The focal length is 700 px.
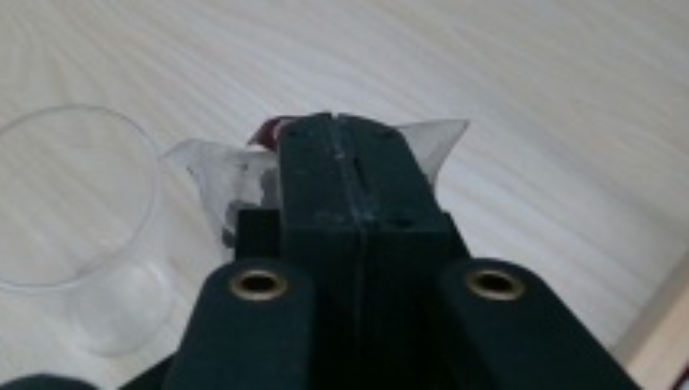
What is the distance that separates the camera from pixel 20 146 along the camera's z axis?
240mm

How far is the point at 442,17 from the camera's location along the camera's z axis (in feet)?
1.288

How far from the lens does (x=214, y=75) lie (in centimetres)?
36.6

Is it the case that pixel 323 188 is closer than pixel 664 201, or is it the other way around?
pixel 323 188

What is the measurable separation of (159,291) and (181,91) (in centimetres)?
12.9

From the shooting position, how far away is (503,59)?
37.9 centimetres

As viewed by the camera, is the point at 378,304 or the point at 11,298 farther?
the point at 11,298

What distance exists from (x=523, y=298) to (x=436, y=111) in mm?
292

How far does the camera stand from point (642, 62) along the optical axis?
0.381 meters

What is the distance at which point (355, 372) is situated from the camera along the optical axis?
0.087 m

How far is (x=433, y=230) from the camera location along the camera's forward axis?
8.4cm

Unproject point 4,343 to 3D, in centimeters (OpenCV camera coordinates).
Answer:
(-14.4, 6.3, 29.0)

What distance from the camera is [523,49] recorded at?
38.3cm

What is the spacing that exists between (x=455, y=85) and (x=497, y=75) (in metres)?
0.023

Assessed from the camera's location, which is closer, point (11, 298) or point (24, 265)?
point (24, 265)

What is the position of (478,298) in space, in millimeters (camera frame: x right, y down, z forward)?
(13, 10, 74)

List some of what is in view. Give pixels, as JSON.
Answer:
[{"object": "small clear-wrapped packet", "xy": [207, 169]}, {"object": "clear plastic cup", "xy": [56, 207]}]
